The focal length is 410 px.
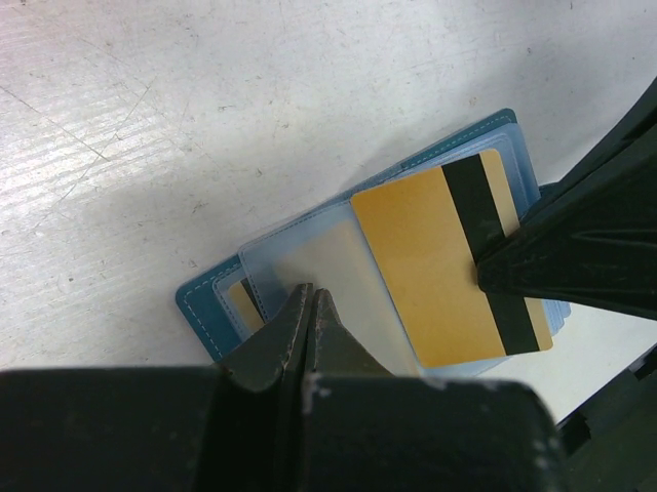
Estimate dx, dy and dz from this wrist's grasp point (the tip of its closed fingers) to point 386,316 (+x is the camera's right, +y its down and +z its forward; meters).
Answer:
(0.030, 0.010, 0.020)

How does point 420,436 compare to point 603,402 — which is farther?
point 603,402

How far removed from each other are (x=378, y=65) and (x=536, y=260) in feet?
0.314

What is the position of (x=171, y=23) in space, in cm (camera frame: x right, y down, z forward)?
(-5.0, -7.3, 12.8)

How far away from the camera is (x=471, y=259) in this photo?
0.150 metres

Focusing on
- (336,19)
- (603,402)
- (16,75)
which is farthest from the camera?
(603,402)

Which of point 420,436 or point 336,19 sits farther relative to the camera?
point 336,19

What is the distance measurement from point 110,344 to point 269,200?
0.073 meters

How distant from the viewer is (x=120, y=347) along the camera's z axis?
133mm

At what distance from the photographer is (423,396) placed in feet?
0.106

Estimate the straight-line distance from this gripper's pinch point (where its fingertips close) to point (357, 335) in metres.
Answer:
0.031

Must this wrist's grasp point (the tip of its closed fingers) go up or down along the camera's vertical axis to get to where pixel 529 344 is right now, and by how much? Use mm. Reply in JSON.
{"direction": "down", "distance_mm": 20}

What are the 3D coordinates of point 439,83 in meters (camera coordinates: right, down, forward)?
(0.049, -0.072, 0.173)

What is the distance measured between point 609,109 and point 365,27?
0.513ft

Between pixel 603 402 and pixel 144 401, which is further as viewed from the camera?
pixel 603 402

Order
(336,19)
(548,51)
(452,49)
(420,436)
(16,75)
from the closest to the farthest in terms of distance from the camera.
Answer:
(420,436) → (16,75) → (336,19) → (452,49) → (548,51)

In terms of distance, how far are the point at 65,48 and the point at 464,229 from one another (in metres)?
0.140

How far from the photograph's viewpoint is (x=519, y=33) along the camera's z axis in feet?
0.620

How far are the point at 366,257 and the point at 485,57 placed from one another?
0.354 ft

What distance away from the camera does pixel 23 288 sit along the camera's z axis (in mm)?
120

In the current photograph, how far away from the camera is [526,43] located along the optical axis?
191 millimetres

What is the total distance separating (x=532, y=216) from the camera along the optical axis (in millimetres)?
136

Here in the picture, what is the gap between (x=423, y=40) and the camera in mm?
167

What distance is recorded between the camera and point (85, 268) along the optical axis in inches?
4.98

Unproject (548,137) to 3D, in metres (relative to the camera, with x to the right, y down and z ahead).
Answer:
(0.114, -0.058, 0.204)

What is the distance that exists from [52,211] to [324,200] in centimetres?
9.0

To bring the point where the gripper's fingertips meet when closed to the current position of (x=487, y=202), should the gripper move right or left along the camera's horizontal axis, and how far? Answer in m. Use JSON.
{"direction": "right", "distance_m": 0.061}
